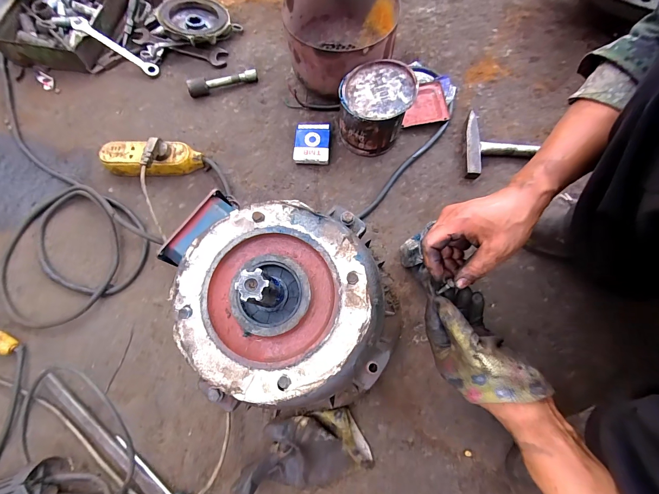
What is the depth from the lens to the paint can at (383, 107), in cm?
56.3
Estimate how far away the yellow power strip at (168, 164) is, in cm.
58.8
